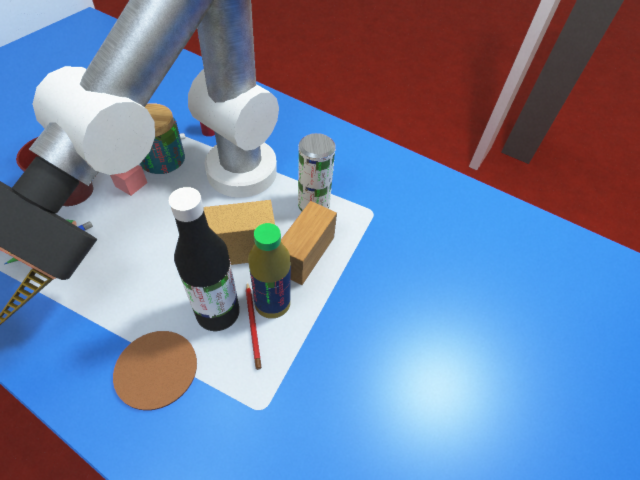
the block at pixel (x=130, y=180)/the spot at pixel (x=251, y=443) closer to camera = spot at pixel (x=251, y=443)
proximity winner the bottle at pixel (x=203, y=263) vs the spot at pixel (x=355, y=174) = bottle at pixel (x=203, y=263)
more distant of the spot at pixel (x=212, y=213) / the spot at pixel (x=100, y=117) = spot at pixel (x=212, y=213)
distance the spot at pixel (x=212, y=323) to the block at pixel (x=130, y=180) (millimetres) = 298
